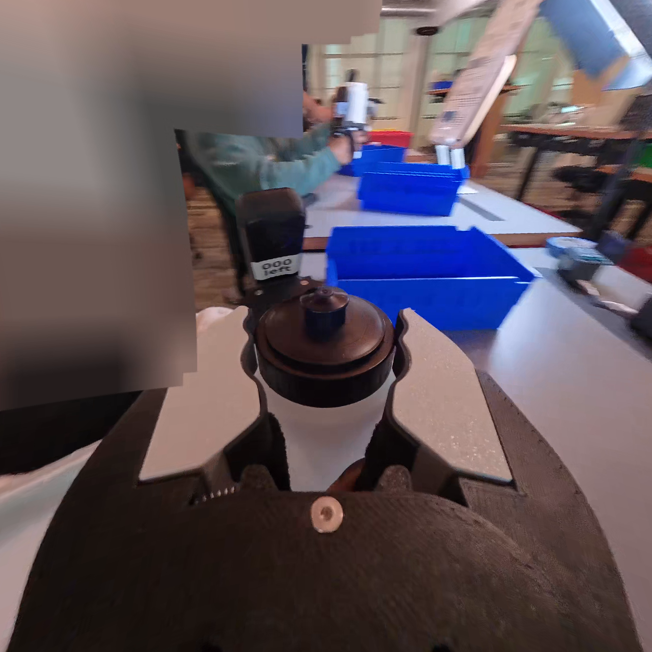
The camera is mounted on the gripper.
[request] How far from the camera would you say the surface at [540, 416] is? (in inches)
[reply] Looks like 12.6 in.
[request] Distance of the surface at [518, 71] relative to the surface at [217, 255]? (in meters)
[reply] Roughly 5.887 m in a straight line.
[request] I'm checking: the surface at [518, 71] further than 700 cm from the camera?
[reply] No.
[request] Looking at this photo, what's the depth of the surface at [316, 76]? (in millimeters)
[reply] I'd estimate 4896 mm.
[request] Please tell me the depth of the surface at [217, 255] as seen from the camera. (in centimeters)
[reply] The surface at [217, 255] sits about 239.9 cm away.
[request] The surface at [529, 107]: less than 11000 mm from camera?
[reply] Yes.
